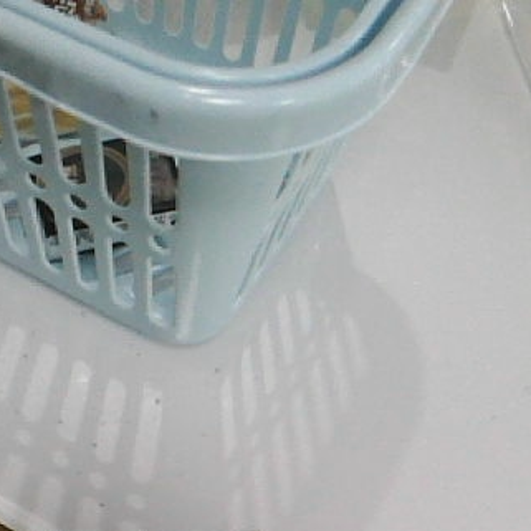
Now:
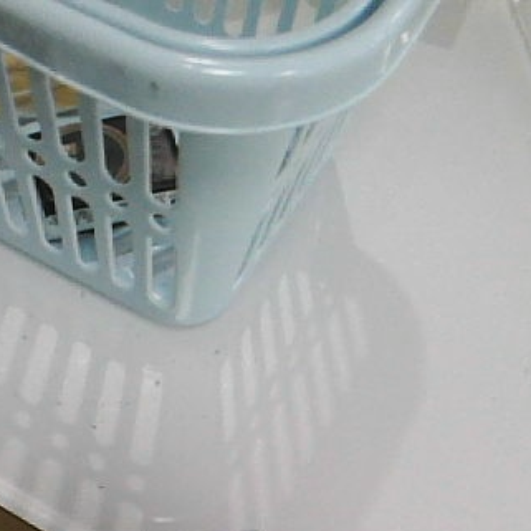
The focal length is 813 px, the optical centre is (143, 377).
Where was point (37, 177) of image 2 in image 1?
[38, 199]
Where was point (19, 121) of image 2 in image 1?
[20, 144]
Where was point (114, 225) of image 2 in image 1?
[115, 246]
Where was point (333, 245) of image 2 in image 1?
[332, 265]
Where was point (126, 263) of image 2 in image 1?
[126, 283]
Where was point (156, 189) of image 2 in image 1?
[156, 210]
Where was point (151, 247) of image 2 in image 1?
[151, 267]
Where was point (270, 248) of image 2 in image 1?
[269, 268]
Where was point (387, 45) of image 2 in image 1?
[385, 73]
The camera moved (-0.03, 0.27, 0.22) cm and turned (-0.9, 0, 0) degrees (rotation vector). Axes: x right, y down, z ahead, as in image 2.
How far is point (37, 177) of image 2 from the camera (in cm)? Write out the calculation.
Match in image 1: (38, 199)
Lens distortion: small
Corrected for the turn = (38, 199) rotated by (0.9, 0, 0) degrees = (38, 186)
Parallax in y = 186 - 177 = 9 px, too small to triangulate
Estimated depth ≈ 34.5 cm
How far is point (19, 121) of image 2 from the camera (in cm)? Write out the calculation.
Match in image 1: (20, 144)
Lens distortion: small
Corrected for the turn = (20, 144) rotated by (0.9, 0, 0) degrees = (19, 130)
Parallax in y = 130 - 121 = 9 px, too small to triangulate
Estimated depth ≈ 30.6 cm
